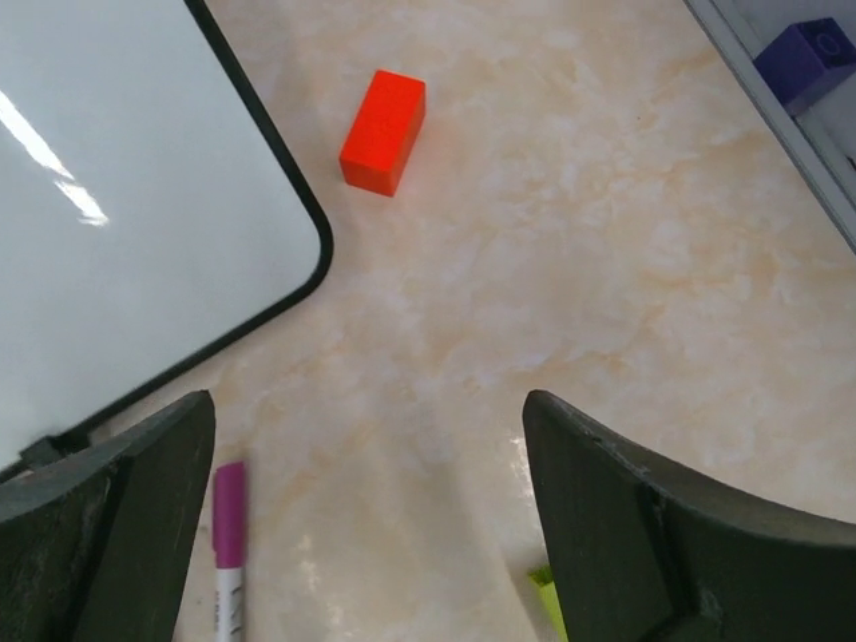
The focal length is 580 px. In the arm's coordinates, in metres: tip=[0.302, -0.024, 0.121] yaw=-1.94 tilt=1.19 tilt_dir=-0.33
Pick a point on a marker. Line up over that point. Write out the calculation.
Marker: pixel (230, 500)
Where the gripper would land: (397, 449)
Error right in the image ≈ -0.069 m
Error up in the image ≈ -0.022 m
Image right, in the arm's axes = (cos(yaw), sin(yaw)) = (cos(-1.94), sin(-1.94)) = (-0.361, -0.933)
Image up, in the arm's axes = (-sin(yaw), cos(yaw)) = (0.933, -0.361)
Move = error right × image right + error up × image up = -0.069 × (-0.361, -0.933) + (-0.022) × (0.933, -0.361) = (0.004, 0.072) m
Target = tip + move = (0.302, -0.024) + (0.004, 0.072) = (0.306, 0.048) m
Length of the move = √(0.004² + 0.072²) = 0.072 m
Lined up to begin with (within 0.02 m)? 0.072 ≥ 0.02, so no
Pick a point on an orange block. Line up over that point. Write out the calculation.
Orange block: pixel (392, 110)
Where the gripper would land: (397, 449)
Error right in the image ≈ 0.000 m
Error up in the image ≈ 0.149 m
Image right, in the arm's axes = (cos(yaw), sin(yaw)) = (cos(-1.94), sin(-1.94)) = (-0.361, -0.933)
Image up, in the arm's axes = (-sin(yaw), cos(yaw)) = (0.933, -0.361)
Move = error right × image right + error up × image up = 0.000 × (-0.361, -0.933) + 0.149 × (0.933, -0.361) = (0.139, -0.054) m
Target = tip + move = (0.302, -0.024) + (0.139, -0.054) = (0.441, -0.078) m
Length of the move = √(0.139² + (-0.054)²) = 0.149 m
Lined up to begin with (within 0.02 m)? 0.149 ≥ 0.02, so no
